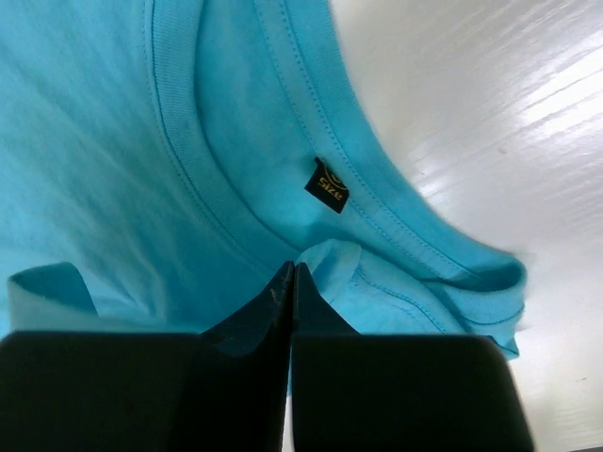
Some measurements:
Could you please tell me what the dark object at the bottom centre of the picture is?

The gripper's jaws

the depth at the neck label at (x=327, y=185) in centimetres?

13.6cm or so.

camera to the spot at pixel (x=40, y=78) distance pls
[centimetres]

I'd say 14.9cm.

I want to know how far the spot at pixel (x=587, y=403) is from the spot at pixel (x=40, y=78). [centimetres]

That's roughly 30.2cm.

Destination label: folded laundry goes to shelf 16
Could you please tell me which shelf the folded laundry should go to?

Shelf 16

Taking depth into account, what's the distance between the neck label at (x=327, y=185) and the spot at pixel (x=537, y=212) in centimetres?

Somewhere around 8.2cm.

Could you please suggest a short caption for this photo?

Gripper above a turquoise garment

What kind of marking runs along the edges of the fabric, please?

Lines of stitching

